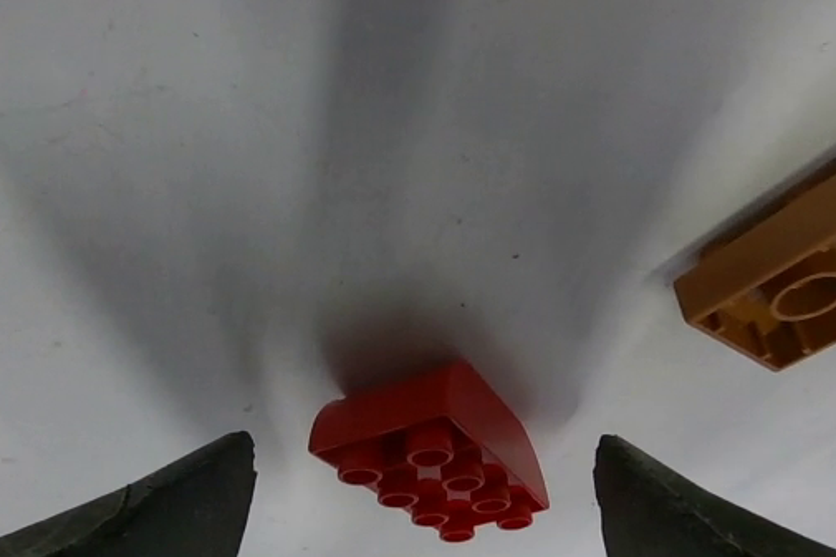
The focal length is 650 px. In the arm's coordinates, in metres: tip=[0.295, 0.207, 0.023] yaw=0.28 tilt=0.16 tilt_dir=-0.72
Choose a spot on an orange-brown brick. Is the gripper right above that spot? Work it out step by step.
Orange-brown brick: at (830, 261)
Going straight down, the gripper lands at: (421, 445)
Error right in the image ≈ 0.070 m
Error up in the image ≈ 0.054 m
Image right, in the arm's axes = (cos(yaw), sin(yaw)) = (cos(0.28), sin(0.28)) = (0.961, 0.276)
Image up, in the arm's axes = (-sin(yaw), cos(yaw)) = (-0.276, 0.961)
Move = error right × image right + error up × image up = 0.070 × (0.961, 0.276) + 0.054 × (-0.276, 0.961) = (0.052, 0.071) m
Goal = tip + move = (0.295, 0.207) + (0.052, 0.071) = (0.347, 0.278) m
Length of the move = √(0.052² + 0.071²) = 0.088 m
Lined up (within 0.02 m)? 0.088 ≥ 0.02, so no
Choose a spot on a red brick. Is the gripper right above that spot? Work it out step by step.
Red brick: at (449, 423)
Going straight down, the gripper lands at: (421, 445)
Error right in the image ≈ 0.006 m
Error up in the image ≈ 0.021 m
Image right, in the arm's axes = (cos(yaw), sin(yaw)) = (cos(0.28), sin(0.28)) = (0.961, 0.276)
Image up, in the arm's axes = (-sin(yaw), cos(yaw)) = (-0.276, 0.961)
Move = error right × image right + error up × image up = 0.006 × (0.961, 0.276) + 0.021 × (-0.276, 0.961) = (0.000, 0.022) m
Goal = tip + move = (0.295, 0.207) + (0.000, 0.022) = (0.295, 0.229) m
Length of the move = √(0.000² + 0.022²) = 0.022 m
Lined up (within 0.02 m)? 0.022 ≥ 0.02, so no
